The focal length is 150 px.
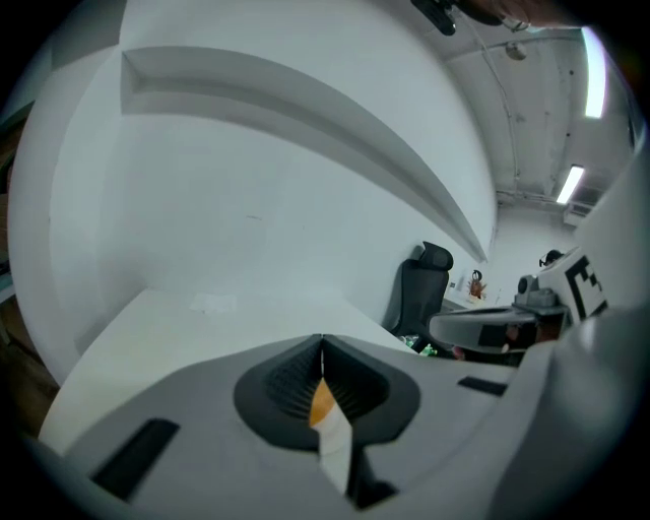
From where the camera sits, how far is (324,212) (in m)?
0.555

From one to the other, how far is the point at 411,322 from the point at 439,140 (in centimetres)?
109.4

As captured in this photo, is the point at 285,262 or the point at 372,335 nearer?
the point at 372,335

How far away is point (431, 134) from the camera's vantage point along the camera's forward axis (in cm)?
54.7

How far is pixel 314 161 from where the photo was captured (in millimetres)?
485

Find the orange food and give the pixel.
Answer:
[319, 403]

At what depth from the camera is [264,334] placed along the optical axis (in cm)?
35.2

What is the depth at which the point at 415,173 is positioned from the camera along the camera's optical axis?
0.668 metres

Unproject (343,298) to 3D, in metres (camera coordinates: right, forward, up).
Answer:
(0.090, 0.711, -0.183)

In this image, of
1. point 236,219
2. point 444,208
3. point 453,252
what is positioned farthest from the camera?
point 453,252

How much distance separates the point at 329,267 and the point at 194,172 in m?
0.571

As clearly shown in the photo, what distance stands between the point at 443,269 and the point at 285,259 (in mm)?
1053

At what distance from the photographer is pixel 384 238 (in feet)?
2.441

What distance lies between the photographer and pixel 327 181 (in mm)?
527

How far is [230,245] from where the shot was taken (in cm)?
42.9

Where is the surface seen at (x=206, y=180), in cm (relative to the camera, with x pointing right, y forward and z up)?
(-34.0, 34.8, 22.9)

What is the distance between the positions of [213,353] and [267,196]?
44.4 cm

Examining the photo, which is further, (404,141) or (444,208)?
(444,208)
